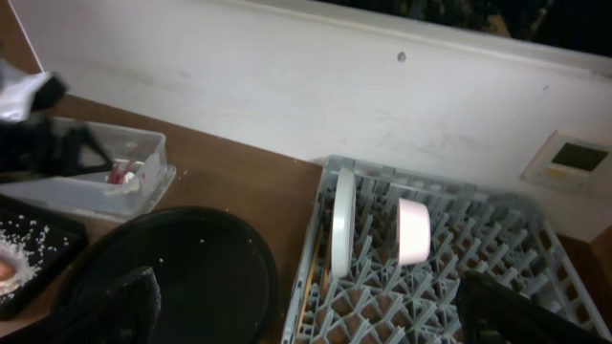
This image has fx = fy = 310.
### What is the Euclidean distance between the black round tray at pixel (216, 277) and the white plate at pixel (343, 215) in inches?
11.4

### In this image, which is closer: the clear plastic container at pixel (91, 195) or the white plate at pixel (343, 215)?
white plate

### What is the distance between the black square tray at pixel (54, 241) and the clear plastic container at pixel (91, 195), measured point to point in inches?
4.2

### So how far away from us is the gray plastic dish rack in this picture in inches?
27.2

